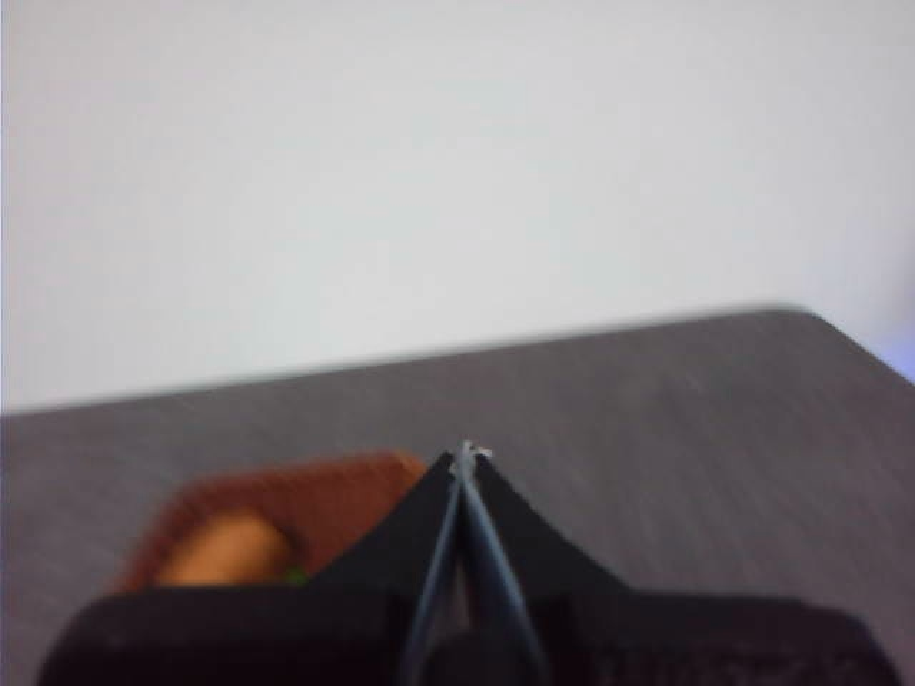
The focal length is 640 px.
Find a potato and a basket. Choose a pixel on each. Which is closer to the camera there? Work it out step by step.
Potato: at (222, 550), depth ≈ 40.9 cm
Basket: at (308, 492), depth ≈ 48.5 cm
Comparison: 40.9 < 48.5
Answer: potato
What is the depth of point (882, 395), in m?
0.58
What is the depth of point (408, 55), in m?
0.60
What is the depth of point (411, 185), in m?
0.67
